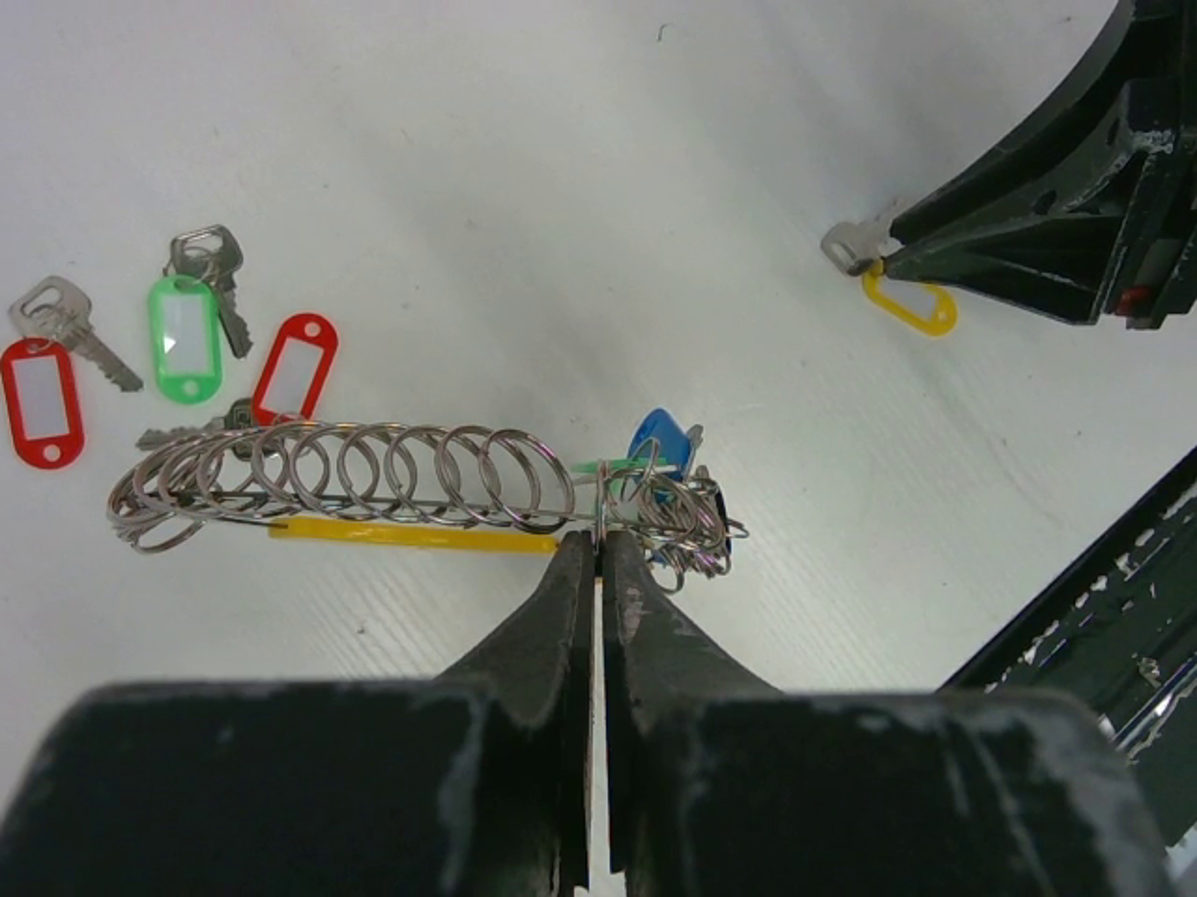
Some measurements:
Prompt: If the green tag at pixel [184, 326] and the yellow tag at pixel [941, 322] were packed in a box in reverse order from how the photo shows them, which side would the yellow tag at pixel [941, 322] be on, left or right?
Response: Left.

Prompt: If this photo were flipped vertically, top to bottom, would the yellow tag at pixel [941, 322] be on the left or right side of the green tag at pixel [184, 326]?
Response: Right.

Prompt: Right or left: which direction should I push the silver key at pixel [57, 309] to close its gap with the photo's centre line?
Response: Right.

